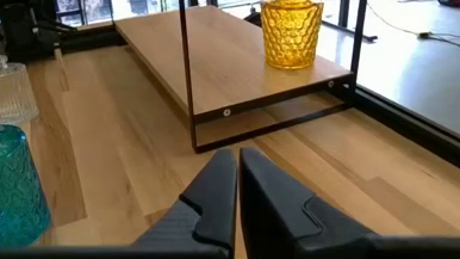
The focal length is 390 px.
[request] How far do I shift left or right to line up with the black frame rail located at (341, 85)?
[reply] Maybe 16.1 cm right.
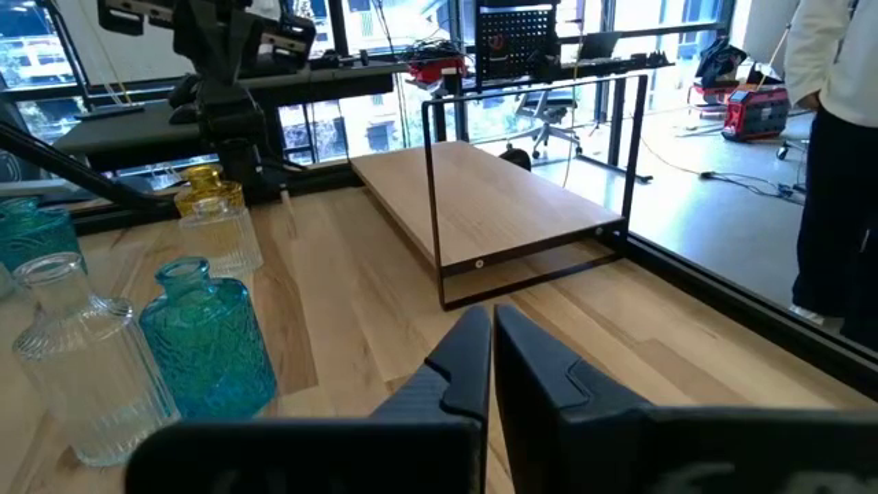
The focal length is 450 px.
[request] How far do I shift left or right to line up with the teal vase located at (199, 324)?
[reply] Maybe 15.9 cm left.
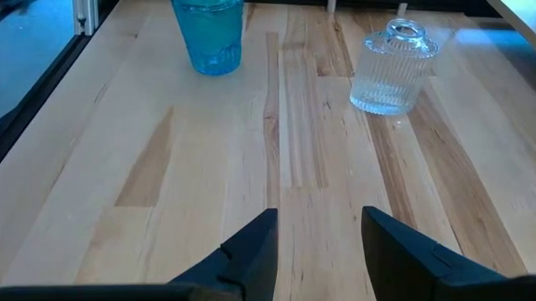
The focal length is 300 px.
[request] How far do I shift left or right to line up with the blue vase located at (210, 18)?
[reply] Maybe 8.8 cm left.
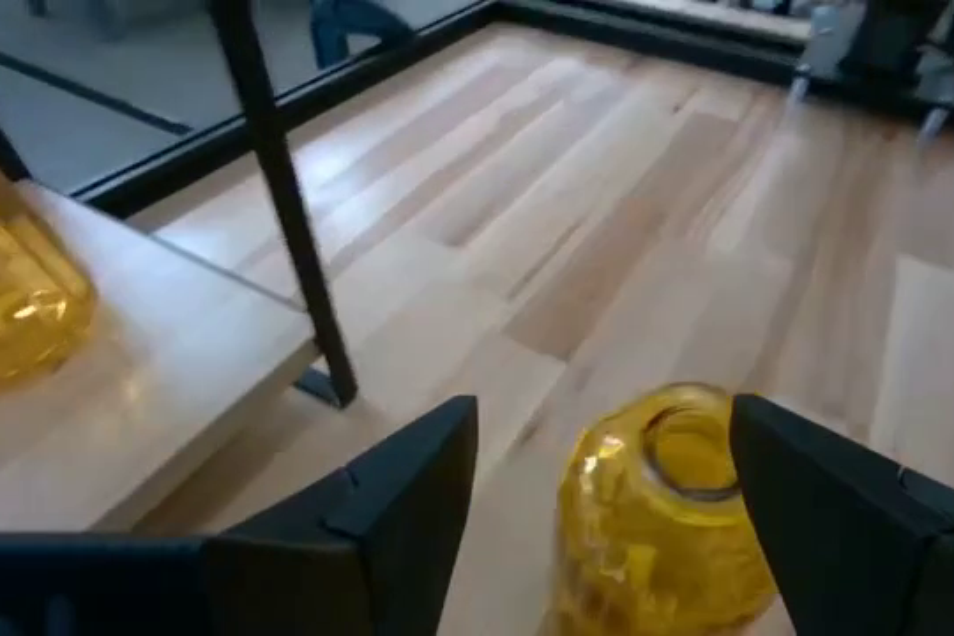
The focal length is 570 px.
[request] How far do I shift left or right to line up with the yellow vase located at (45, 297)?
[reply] Maybe 18.4 cm left.
